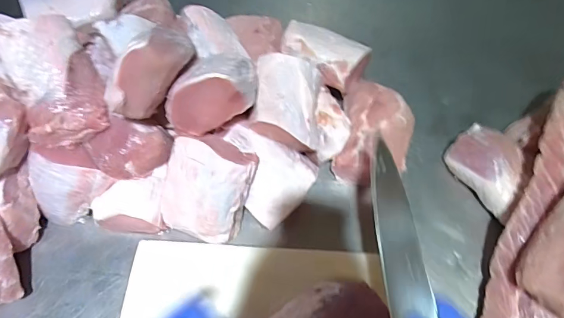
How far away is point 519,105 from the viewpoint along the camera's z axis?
28.04 inches

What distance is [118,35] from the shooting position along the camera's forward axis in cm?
56.4

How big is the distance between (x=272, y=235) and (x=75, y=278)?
11.54 inches

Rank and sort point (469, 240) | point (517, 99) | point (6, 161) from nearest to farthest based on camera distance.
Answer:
point (6, 161), point (469, 240), point (517, 99)

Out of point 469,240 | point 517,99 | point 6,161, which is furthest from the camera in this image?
point 517,99

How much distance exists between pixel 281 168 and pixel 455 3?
1.989 feet

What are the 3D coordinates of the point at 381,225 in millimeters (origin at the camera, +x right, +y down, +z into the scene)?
(120, 80, 451)

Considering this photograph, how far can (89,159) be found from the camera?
0.529 meters

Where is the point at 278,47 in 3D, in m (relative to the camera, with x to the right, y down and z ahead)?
(-0.007, -0.208, 0.701)

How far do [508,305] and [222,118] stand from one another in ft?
1.489

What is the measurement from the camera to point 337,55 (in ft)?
2.161

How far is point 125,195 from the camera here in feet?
1.820

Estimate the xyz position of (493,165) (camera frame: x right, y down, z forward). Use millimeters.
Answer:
(328, 11, 583)

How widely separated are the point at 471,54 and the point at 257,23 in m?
0.451

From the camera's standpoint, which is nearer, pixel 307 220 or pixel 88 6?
pixel 307 220

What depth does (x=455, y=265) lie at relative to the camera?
0.570 meters

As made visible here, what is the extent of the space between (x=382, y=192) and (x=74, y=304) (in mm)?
453

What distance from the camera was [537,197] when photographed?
524 millimetres

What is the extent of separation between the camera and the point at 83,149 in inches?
20.87

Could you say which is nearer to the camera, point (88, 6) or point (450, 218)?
point (450, 218)

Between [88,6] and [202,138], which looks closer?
[202,138]

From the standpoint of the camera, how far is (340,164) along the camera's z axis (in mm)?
594

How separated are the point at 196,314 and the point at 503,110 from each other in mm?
641
